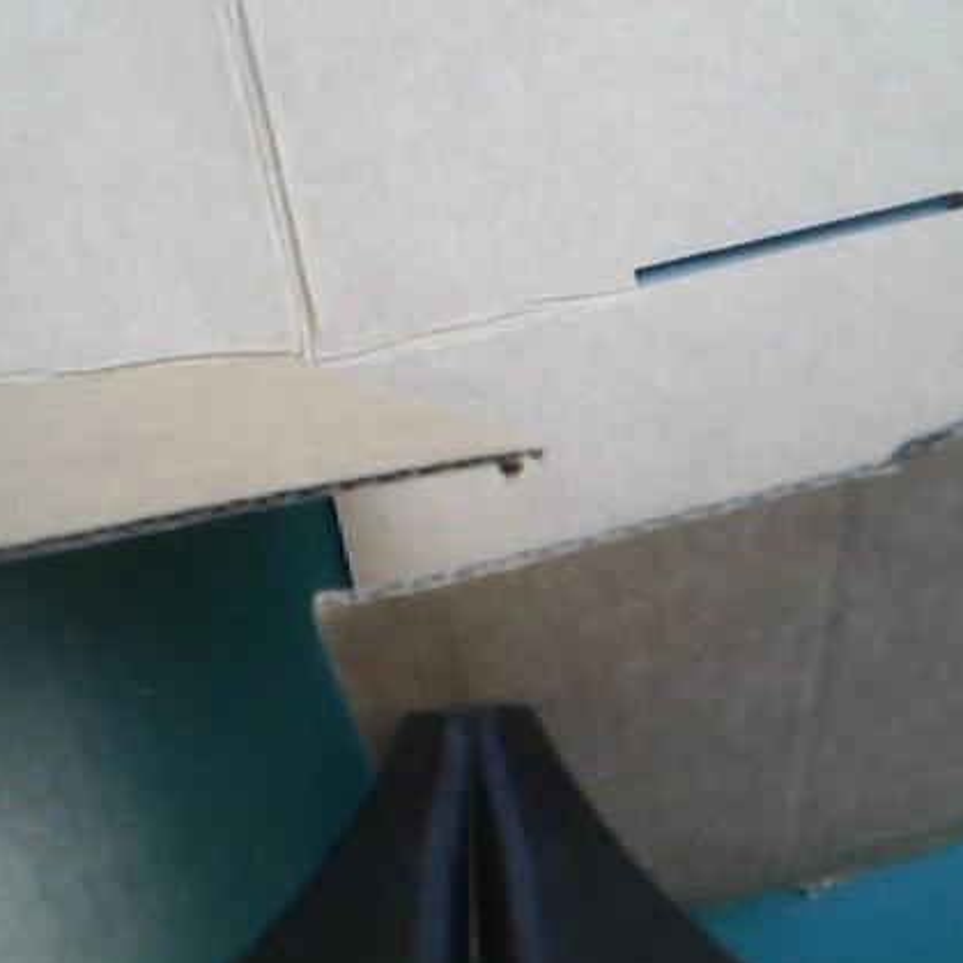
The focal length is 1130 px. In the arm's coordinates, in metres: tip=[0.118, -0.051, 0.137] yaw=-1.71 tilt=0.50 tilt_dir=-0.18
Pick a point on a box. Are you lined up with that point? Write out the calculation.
Box: pixel (768, 139)
Spot straight below the gripper: (464, 748)
Gap right in the image ≈ 0.053 m
Gap up in the image ≈ 0.098 m
Image right, in the arm's axes = (cos(yaw), sin(yaw)) = (cos(-1.71), sin(-1.71)) = (-0.139, -0.990)
Image up, in the arm's axes = (-sin(yaw), cos(yaw)) = (0.990, -0.139)
Move = gap right × image right + gap up × image up = 0.053 × (-0.139, -0.990) + 0.098 × (0.990, -0.139) = (0.090, -0.066) m
Goal = tip + move = (0.118, -0.051) + (0.090, -0.066) = (0.208, -0.117) m
Length of the move = √(0.090² + (-0.066)²) = 0.112 m
Lined up (within 0.02 m)? 0.112 ≥ 0.02, so no
